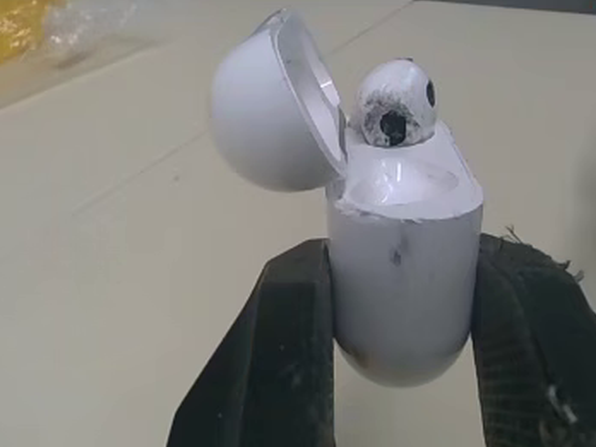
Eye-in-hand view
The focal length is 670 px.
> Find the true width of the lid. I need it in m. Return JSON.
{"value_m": 0.017}
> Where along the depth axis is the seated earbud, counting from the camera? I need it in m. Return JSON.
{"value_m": 0.084}
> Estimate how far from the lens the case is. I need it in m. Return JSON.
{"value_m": 0.080}
